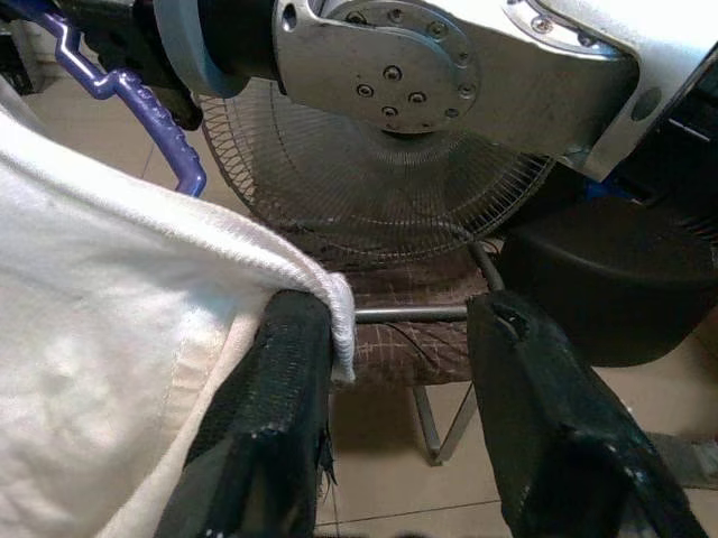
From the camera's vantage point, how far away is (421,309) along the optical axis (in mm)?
684

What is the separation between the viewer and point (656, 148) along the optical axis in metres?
0.149

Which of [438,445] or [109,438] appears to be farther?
[438,445]

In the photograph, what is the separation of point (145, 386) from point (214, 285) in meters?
0.031

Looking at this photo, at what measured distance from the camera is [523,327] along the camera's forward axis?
79 millimetres

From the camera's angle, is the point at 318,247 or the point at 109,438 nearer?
the point at 109,438

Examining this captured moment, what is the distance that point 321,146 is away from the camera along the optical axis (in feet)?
1.768

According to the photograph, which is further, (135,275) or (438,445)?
(438,445)

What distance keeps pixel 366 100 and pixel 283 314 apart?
10.0 centimetres

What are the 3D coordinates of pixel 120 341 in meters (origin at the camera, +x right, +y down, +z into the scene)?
(-0.056, 0.016, 0.105)

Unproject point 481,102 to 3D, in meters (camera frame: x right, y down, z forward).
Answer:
(0.039, -0.055, 0.146)

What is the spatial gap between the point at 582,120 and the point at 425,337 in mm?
550

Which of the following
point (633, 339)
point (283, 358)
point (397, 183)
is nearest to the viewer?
point (283, 358)

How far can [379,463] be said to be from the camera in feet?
2.880

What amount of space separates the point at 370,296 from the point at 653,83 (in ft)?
1.961

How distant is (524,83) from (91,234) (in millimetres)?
127

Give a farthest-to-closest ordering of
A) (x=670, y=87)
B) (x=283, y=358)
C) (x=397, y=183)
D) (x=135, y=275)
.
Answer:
(x=397, y=183)
(x=670, y=87)
(x=135, y=275)
(x=283, y=358)

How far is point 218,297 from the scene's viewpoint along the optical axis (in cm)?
9.7

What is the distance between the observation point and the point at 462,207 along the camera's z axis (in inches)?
24.52

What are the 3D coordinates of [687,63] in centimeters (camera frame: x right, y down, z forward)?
(8.9, -5.7, 12.2)

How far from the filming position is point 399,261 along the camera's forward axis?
2.434ft

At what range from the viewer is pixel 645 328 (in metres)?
0.851

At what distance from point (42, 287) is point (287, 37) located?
0.340 feet
